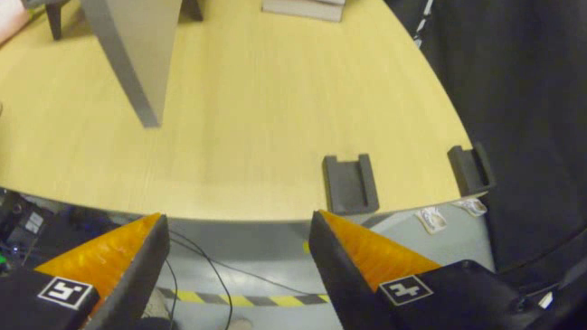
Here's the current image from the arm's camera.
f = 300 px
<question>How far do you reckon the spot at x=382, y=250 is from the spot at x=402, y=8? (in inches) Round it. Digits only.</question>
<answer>44</answer>
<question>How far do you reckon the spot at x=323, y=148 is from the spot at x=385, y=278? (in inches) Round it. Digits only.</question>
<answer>10</answer>
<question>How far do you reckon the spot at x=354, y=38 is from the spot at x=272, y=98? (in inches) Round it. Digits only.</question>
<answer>9</answer>
